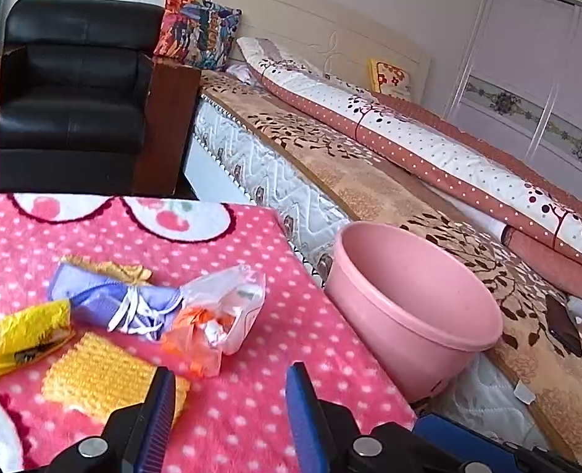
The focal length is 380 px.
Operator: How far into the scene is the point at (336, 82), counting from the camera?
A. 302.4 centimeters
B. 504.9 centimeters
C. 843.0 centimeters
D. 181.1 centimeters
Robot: D
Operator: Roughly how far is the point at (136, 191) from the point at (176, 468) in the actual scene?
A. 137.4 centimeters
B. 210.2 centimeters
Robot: A
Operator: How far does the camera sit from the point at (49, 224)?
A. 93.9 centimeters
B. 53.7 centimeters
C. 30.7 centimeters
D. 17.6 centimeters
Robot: C
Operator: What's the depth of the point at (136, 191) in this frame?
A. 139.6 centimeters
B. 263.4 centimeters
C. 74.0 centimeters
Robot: A
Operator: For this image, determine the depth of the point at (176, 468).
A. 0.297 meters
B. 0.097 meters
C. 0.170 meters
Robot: C
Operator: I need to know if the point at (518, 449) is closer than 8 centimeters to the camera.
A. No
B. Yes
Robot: A
